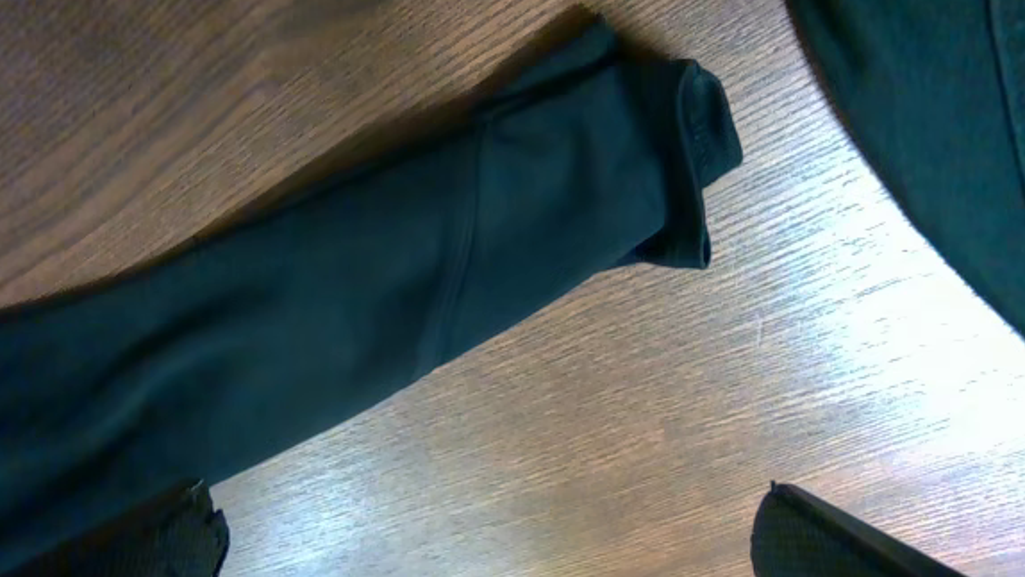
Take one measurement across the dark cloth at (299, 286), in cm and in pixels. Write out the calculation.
True span ≈ 8.4 cm
Opposite edges: (269, 217), (356, 413)
Apparent span = √((356 − 269)² + (413 − 217)²) = 214 px
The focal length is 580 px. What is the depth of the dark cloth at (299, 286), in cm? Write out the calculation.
Distance = focal length × true span ÷ apparent span = 580 × 8.4 ÷ 214 = 22.8 cm
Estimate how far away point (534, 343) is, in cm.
21.1
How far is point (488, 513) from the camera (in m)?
0.26
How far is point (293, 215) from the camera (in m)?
0.20
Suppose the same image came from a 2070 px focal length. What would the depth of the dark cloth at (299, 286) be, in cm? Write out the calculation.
Distance = focal length × true span ÷ apparent span = 2070 × 8.4 ÷ 214 = 81.3 cm
